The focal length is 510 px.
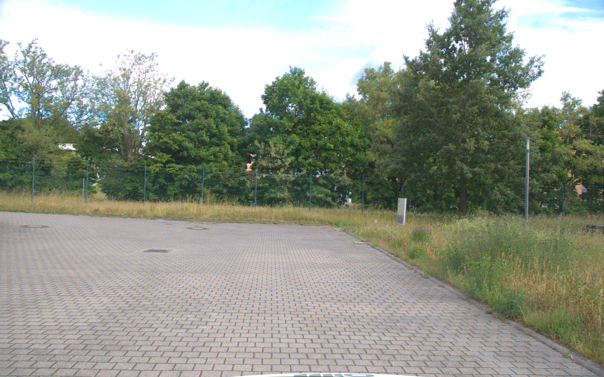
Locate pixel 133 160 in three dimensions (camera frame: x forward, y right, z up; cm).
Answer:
(3952, -1352, 185)

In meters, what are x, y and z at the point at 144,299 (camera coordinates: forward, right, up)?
(6.83, -2.19, -1.47)

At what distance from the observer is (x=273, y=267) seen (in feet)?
33.9

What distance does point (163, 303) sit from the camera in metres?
6.63

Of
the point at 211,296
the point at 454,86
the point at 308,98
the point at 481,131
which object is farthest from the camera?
the point at 308,98

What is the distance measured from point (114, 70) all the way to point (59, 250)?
31.3m

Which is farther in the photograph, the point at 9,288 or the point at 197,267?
the point at 197,267

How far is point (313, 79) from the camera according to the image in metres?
44.2

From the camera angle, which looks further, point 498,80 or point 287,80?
point 287,80

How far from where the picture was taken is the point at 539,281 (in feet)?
22.1

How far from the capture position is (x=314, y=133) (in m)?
40.9

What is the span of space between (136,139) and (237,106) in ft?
32.2

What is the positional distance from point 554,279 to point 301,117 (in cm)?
3693

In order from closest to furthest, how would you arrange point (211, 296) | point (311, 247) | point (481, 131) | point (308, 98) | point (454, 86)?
1. point (211, 296)
2. point (311, 247)
3. point (481, 131)
4. point (454, 86)
5. point (308, 98)

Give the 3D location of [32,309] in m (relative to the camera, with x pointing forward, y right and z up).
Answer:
(5.96, -3.21, -1.39)

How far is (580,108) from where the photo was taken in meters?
40.9

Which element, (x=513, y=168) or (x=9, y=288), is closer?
(x=9, y=288)

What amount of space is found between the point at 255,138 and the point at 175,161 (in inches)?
259

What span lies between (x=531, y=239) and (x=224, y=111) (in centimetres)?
3595

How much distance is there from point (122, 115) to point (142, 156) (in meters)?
5.83

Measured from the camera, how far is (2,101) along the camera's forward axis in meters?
38.2

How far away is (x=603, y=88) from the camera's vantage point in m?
44.7

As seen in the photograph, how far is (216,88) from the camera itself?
41.5 m
